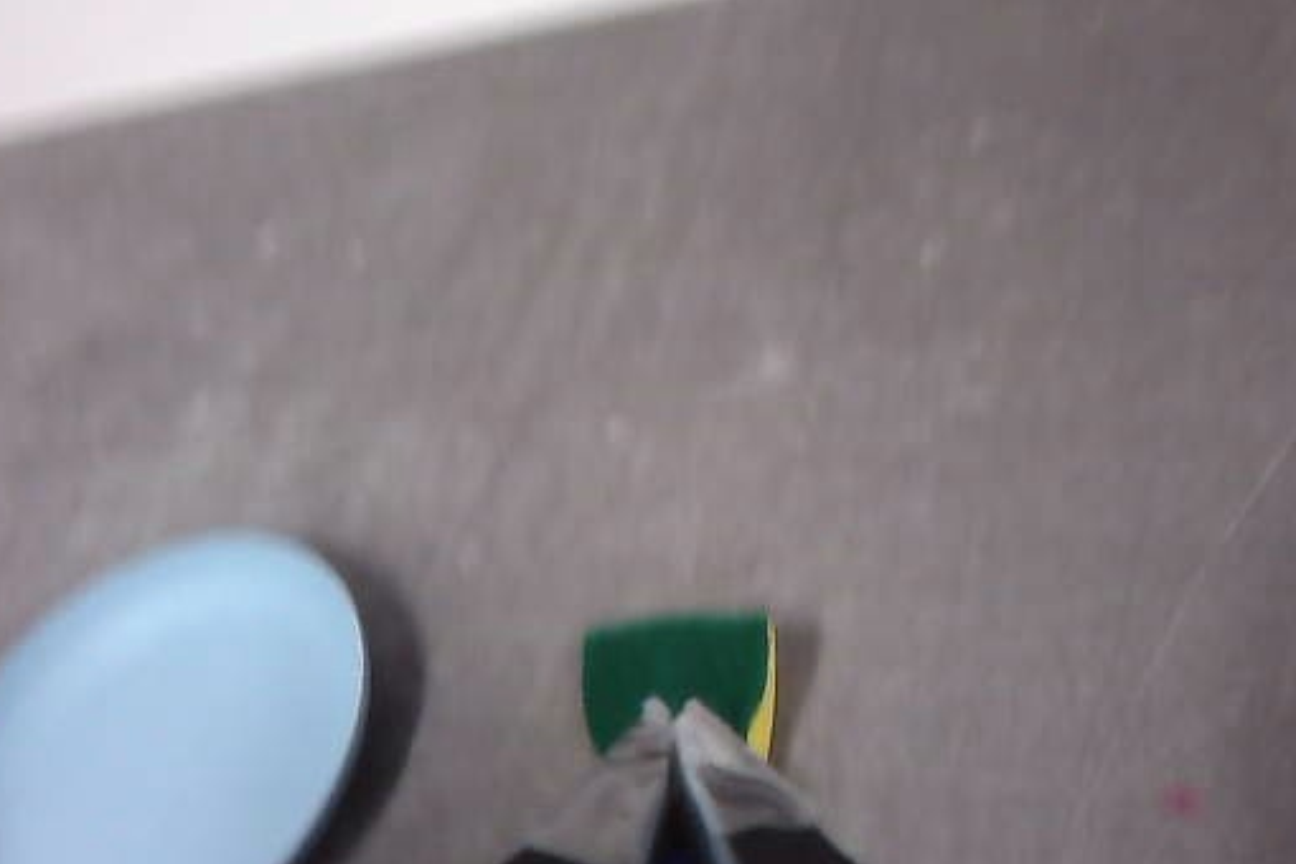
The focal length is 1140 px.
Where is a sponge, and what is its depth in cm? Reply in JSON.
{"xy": [677, 672], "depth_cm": 38.3}
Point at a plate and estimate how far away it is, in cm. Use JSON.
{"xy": [133, 761], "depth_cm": 47.8}
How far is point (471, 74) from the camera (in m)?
0.75
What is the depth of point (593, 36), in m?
0.73
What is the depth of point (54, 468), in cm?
63.1
